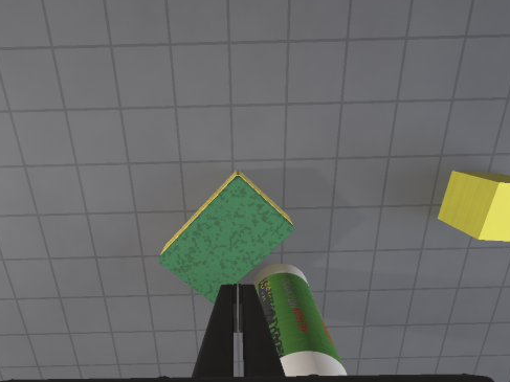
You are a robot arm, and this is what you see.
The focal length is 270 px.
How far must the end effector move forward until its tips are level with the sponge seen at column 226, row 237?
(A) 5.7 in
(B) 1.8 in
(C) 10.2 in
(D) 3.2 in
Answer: (D)
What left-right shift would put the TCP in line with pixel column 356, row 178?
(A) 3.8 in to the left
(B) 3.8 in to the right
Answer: (B)
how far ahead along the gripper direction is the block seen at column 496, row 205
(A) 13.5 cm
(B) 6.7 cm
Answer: (B)
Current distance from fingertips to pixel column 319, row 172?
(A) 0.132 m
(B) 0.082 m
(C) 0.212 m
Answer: (A)
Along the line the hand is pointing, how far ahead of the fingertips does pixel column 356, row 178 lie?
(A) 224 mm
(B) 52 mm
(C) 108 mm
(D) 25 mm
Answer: (C)
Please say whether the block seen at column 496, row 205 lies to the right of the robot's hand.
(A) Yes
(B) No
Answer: (A)
